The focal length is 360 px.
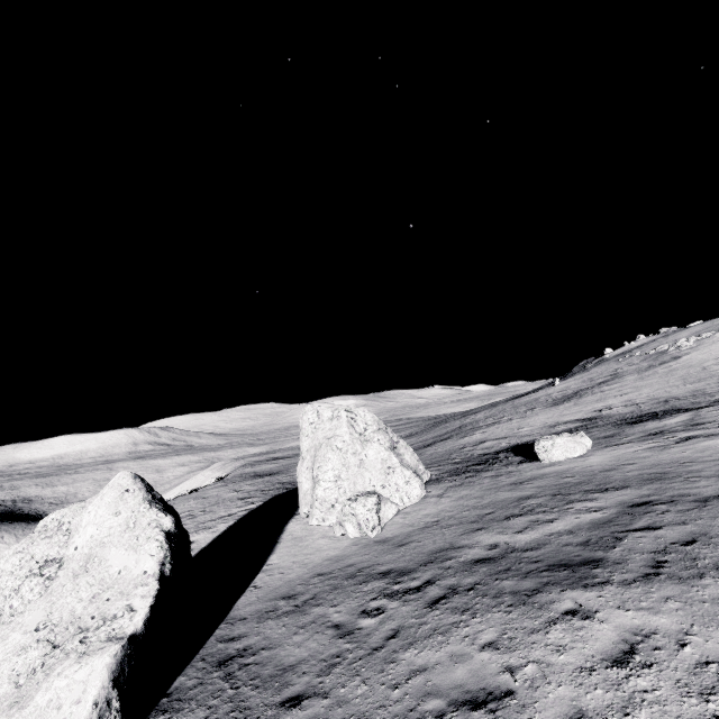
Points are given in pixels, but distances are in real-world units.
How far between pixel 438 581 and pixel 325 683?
12.1ft

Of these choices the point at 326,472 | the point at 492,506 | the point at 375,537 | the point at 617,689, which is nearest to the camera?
the point at 617,689

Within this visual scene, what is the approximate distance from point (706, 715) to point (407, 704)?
4.24 metres

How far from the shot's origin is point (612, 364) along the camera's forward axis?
174 feet

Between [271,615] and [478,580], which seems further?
[271,615]

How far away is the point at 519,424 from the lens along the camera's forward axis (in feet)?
108

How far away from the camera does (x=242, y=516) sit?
1065 inches

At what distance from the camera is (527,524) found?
11617mm

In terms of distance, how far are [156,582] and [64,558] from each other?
3105 millimetres

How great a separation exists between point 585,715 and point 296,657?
6457 millimetres

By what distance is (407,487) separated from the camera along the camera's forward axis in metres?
16.8

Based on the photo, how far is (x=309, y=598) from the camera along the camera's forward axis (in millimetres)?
11500

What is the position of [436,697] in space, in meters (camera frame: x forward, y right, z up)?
(6.19, 1.33, -5.81)

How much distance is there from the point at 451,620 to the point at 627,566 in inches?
156

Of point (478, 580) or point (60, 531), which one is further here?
point (60, 531)

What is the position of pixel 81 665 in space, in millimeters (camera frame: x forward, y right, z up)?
(7742, -5988, -6593)

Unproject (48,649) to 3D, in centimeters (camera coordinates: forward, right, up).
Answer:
(848, -733, -685)

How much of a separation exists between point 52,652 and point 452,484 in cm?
1594

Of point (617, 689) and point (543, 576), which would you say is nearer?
point (617, 689)

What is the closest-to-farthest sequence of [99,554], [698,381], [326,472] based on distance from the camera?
[99,554]
[326,472]
[698,381]

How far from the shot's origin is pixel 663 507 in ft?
33.3

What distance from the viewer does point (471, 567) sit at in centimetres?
990

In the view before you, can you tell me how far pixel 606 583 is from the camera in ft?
24.0
